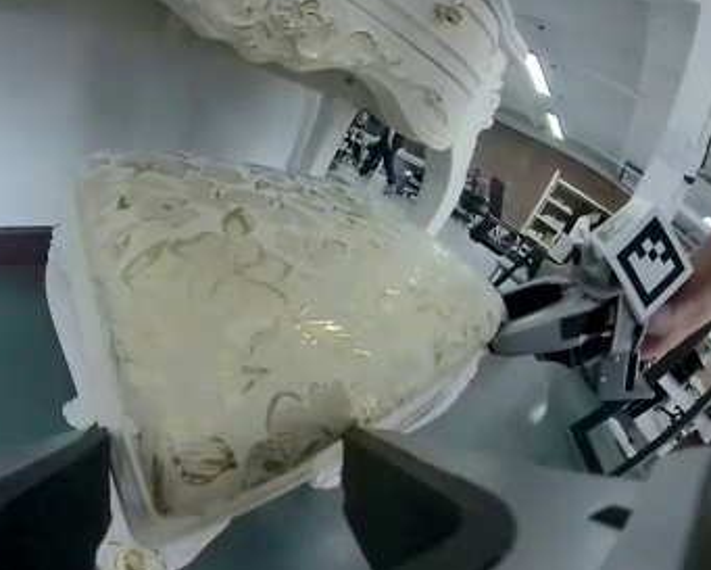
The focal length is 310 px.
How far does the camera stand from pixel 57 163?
406 mm

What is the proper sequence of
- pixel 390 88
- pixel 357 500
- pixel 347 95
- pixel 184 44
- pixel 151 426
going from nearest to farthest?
pixel 151 426
pixel 357 500
pixel 390 88
pixel 184 44
pixel 347 95

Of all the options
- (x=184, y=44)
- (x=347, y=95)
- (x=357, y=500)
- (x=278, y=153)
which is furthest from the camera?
(x=278, y=153)

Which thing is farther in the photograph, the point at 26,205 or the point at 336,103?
the point at 336,103

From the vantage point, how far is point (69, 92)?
1.161 feet

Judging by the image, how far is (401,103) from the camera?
1.279 ft

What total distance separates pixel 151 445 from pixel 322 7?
352 mm

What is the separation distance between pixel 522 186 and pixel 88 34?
610.3 cm

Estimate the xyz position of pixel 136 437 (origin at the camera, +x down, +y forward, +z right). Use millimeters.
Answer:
(38, 58, -49)

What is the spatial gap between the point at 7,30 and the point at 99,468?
676mm

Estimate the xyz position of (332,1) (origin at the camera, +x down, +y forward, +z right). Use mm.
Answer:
(-267, 246, 1)

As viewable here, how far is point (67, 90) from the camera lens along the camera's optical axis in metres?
0.349

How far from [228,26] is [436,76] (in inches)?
11.23

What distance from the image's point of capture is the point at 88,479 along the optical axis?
0.048 m

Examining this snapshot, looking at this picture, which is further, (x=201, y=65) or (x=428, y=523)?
(x=201, y=65)

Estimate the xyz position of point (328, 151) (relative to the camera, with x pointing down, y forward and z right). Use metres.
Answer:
(-0.349, 0.801, -0.056)

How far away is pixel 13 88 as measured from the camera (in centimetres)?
26.8

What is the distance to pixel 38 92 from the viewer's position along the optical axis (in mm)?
308

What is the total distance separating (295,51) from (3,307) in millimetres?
695

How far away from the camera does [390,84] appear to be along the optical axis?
36.2cm

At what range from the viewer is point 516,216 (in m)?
5.467

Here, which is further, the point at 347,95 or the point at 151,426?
the point at 347,95

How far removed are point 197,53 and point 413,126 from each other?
460 millimetres
